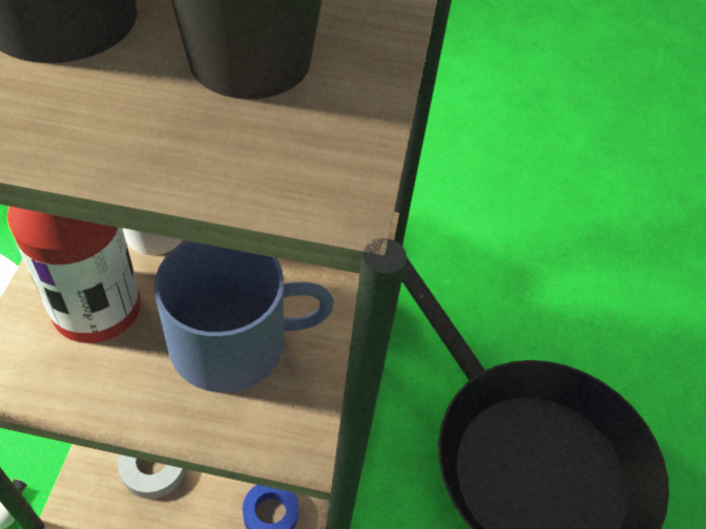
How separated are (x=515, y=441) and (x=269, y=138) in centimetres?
61.2

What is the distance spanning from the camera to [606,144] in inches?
45.81

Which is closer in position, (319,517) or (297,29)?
(297,29)

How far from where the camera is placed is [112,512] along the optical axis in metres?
0.754

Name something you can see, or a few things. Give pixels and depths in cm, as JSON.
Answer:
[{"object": "mug", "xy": [225, 304], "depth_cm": 59.4}, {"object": "bottle", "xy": [79, 273], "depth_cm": 50.1}]

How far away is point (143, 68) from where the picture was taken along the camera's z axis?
1.179ft

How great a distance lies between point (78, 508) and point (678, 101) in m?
1.072

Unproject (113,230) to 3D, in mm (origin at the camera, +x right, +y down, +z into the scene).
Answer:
(-162, -23, 504)

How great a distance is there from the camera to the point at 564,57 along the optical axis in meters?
1.290

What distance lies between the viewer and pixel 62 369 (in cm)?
55.3

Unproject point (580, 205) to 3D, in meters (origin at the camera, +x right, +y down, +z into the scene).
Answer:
(0.324, -0.085, 1.082)

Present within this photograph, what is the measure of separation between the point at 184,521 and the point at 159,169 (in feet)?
1.757

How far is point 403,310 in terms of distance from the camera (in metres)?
0.949

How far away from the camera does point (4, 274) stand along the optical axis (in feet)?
2.929

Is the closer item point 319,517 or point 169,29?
point 169,29

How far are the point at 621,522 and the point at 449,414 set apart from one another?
21.0 centimetres

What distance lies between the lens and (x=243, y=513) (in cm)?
74.5

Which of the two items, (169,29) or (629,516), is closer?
(169,29)
